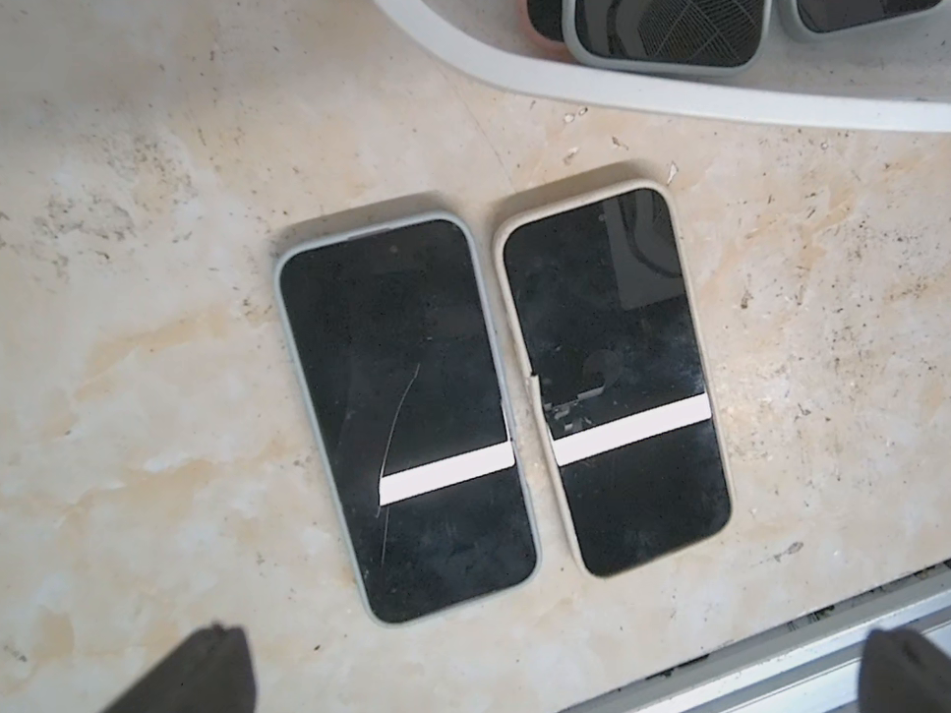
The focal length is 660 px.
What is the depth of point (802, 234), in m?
0.283
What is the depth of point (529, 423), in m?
0.273
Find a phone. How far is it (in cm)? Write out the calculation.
Location: (385, 290)
Edges: (365, 229), (460, 602)
Span in the image = √((460 − 365)² + (602 − 229)²) = 385 px
Real span ≈ 14.5 cm
Distance = focal length × real span / span in the image = 660 × 14.5 / 385 = 24.9 cm
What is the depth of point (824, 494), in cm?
30.3
